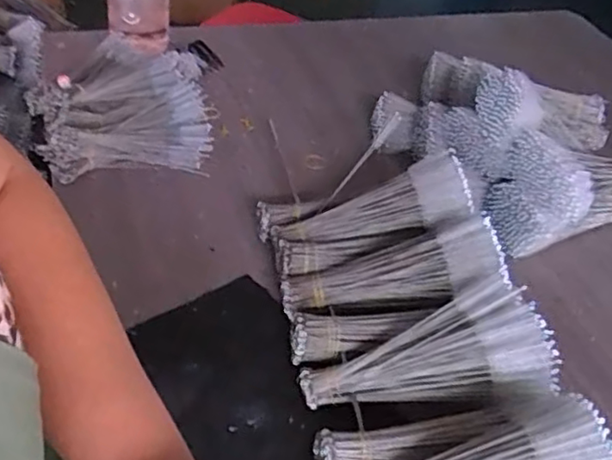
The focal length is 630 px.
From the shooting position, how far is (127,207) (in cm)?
83.5

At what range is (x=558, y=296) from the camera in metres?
0.85

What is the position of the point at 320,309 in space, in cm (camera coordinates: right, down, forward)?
(1.5, 8.8, 71.6)

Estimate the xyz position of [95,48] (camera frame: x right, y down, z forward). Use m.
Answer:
(-0.384, -0.330, 1.103)

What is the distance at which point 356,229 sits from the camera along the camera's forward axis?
775mm

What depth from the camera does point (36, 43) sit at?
110.5 cm

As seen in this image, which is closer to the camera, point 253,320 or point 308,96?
point 253,320

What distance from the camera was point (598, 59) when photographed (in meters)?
1.37

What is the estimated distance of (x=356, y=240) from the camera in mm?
772

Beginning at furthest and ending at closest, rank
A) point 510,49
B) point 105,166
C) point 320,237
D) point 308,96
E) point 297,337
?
point 510,49
point 308,96
point 105,166
point 320,237
point 297,337

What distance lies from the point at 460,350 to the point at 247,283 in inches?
10.63

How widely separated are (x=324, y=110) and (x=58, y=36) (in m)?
0.52

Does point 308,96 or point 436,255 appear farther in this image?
point 308,96

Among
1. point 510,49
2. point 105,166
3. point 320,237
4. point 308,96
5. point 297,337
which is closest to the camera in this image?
point 297,337

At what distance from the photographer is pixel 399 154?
1.02m

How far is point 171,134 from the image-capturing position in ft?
2.89

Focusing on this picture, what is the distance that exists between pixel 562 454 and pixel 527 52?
3.549 ft

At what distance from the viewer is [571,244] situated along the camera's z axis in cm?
91.6

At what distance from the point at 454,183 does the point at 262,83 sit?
494 millimetres

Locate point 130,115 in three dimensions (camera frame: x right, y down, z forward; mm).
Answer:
(-255, -166, 890)

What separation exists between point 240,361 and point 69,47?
736mm

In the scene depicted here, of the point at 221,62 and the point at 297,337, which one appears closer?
the point at 297,337

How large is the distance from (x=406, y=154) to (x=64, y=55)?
63.8cm
